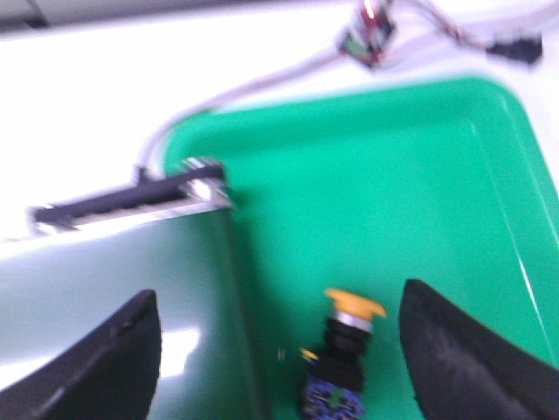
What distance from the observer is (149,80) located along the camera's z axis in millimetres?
324

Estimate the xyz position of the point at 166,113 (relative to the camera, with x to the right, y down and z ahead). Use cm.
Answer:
(-8.1, -6.3, 31.6)

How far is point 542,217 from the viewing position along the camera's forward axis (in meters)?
0.287

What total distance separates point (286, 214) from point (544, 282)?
180mm

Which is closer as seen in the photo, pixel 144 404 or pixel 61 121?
pixel 144 404

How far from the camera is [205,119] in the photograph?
0.286 metres

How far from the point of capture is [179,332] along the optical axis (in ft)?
0.709

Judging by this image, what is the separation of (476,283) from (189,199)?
0.205 m

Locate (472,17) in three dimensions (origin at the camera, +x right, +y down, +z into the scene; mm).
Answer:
(163, -152, 360)

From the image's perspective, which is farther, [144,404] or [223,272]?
[223,272]

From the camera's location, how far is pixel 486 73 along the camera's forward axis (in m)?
0.346

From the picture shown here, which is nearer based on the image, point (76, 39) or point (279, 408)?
point (279, 408)

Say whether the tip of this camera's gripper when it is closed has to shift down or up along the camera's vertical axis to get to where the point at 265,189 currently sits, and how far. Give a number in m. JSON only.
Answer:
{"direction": "up", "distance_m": 0.039}

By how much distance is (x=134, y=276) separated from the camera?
0.220 m

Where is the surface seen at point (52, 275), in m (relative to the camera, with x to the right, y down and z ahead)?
(-0.112, 0.038, 0.217)

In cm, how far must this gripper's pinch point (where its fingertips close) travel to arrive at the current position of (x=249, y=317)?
11.3

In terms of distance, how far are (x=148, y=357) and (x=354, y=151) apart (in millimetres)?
247

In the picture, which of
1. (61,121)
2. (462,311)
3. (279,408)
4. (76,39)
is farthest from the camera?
(76,39)

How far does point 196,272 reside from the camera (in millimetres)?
224

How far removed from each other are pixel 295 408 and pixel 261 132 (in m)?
0.178

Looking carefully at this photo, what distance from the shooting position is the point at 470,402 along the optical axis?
78 millimetres

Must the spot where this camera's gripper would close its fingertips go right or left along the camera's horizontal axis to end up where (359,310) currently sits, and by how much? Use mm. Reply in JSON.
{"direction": "right", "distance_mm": 46}

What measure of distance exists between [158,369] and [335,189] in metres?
0.221

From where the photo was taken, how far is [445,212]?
0.313 m

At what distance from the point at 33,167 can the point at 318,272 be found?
0.206 meters

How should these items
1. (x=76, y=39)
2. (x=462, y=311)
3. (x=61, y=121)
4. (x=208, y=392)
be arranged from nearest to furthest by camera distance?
(x=462, y=311)
(x=208, y=392)
(x=61, y=121)
(x=76, y=39)

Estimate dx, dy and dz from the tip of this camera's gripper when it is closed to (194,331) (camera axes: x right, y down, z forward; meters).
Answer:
(-0.044, 0.034, 0.100)
